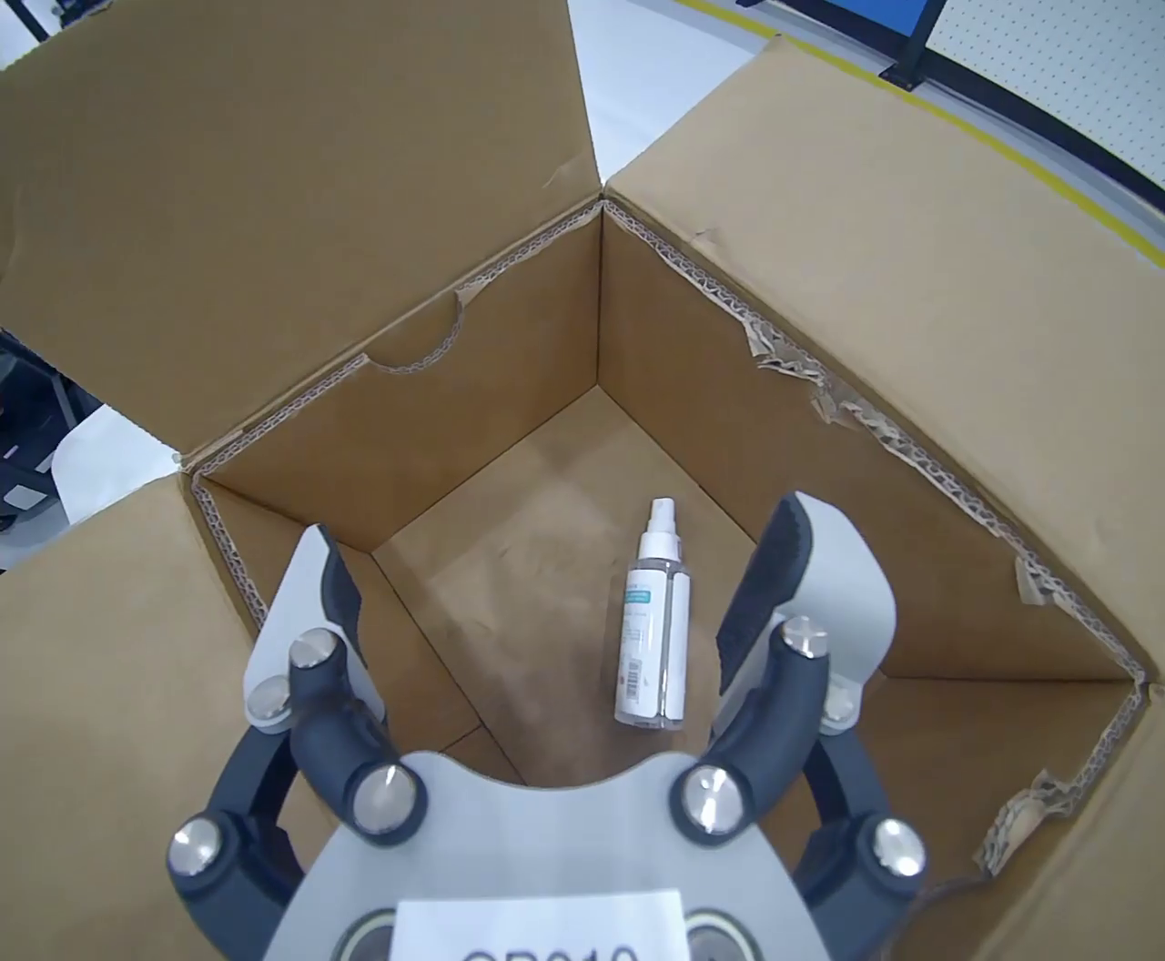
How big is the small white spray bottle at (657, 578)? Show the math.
Real size ≈ 13.2 cm
Opposite edges: (648, 728), (662, 497)
Size in the image = √((662 - 648)² + (728 - 497)²) = 231 px
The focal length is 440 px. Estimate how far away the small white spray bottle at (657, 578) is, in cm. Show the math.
Depth = focal length × real size / size in the image = 440 × 13.2 / 231 = 25.1 cm
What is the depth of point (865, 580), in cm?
8.0
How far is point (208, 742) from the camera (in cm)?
13.4
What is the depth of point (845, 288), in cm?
17.1
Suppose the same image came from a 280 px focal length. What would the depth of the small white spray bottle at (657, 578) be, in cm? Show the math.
Depth = focal length × real size / size in the image = 280 × 13.2 / 231 = 16.0 cm
